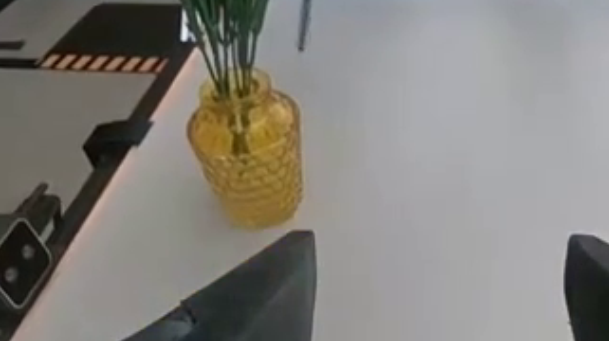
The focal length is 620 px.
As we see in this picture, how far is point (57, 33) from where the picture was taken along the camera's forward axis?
2.605 meters

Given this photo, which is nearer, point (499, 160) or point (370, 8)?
point (499, 160)

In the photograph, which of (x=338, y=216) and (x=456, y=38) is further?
(x=456, y=38)

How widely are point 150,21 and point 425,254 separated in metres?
2.383

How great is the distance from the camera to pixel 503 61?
54.7 cm

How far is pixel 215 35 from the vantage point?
34.0 cm

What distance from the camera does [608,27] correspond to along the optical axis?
22.29 inches

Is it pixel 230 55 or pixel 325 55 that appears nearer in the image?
pixel 230 55

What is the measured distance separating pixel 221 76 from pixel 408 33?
11.24 inches

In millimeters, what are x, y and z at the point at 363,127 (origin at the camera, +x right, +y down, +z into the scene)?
(50, -35, 503)

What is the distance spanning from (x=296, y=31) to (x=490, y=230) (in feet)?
1.044

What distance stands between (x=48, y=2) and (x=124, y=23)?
1.591ft

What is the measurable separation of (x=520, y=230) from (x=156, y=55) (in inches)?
83.75

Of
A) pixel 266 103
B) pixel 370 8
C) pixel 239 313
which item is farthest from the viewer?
pixel 370 8

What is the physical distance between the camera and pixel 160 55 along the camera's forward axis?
2.356 meters

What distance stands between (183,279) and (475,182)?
21.3cm

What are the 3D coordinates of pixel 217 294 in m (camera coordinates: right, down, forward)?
(-0.011, 0.016, 0.081)

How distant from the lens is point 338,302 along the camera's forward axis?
382mm

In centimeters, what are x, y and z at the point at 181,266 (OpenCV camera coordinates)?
(-8.0, 6.3, 42.4)

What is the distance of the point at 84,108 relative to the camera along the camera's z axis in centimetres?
214.3

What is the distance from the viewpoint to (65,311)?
0.409 m

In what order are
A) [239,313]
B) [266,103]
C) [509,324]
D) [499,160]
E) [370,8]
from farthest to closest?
1. [370,8]
2. [499,160]
3. [266,103]
4. [509,324]
5. [239,313]

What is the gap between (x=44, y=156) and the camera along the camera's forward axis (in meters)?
1.973
